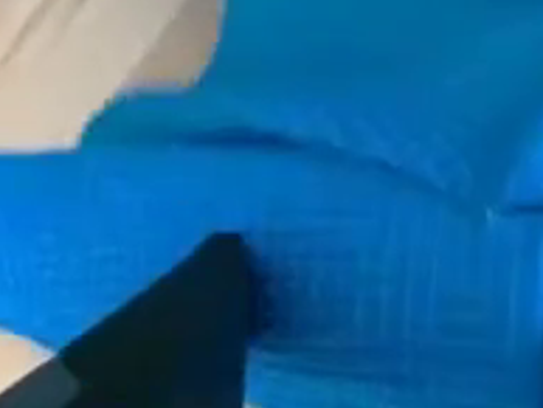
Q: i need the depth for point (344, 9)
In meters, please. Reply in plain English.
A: Point (344, 9) has a depth from the camera of 0.134 meters.
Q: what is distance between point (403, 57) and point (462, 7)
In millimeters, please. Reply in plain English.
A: The straight-line distance between point (403, 57) and point (462, 7) is 11 millimeters.
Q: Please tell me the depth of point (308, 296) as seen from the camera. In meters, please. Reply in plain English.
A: In camera coordinates, point (308, 296) has a depth of 0.103 meters.
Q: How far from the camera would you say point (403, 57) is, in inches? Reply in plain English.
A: From where the picture was taken, point (403, 57) is about 4.8 inches away.
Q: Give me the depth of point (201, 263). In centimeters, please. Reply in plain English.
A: Point (201, 263) has a depth from the camera of 9.9 centimeters.
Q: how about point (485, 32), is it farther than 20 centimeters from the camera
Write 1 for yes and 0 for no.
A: 0
